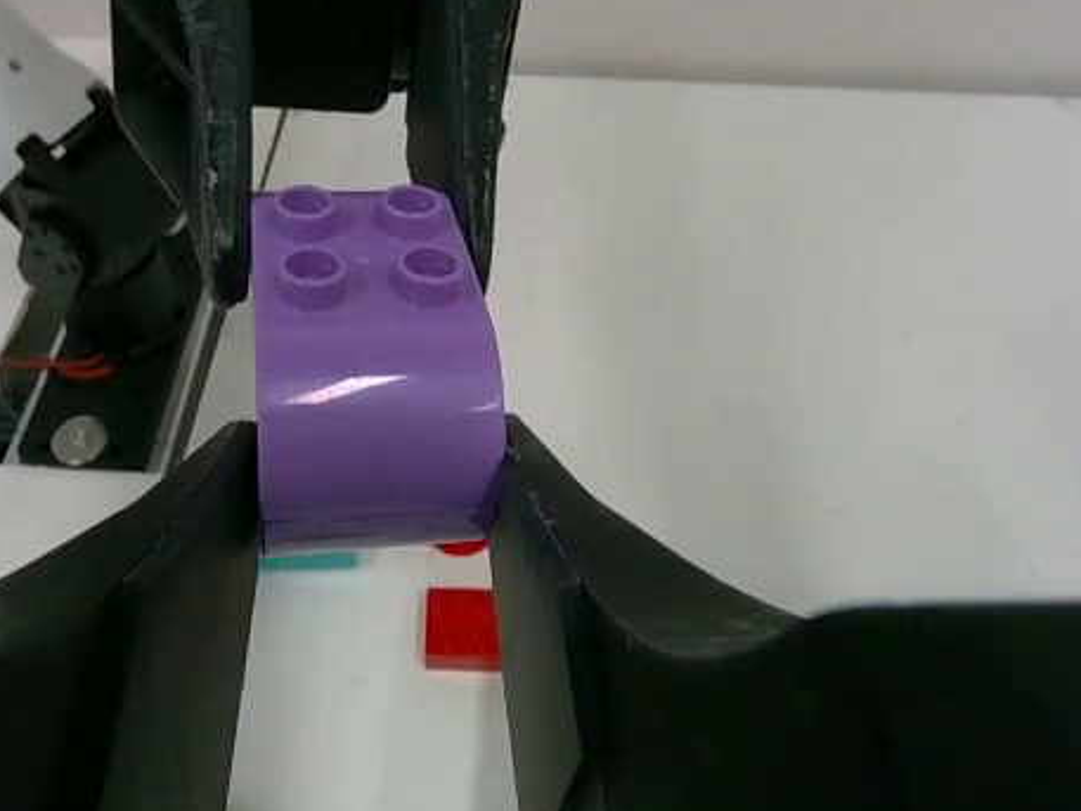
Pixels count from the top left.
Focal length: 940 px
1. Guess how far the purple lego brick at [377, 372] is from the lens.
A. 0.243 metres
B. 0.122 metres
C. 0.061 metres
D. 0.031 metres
B
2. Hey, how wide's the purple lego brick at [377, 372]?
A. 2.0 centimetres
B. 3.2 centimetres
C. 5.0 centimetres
B
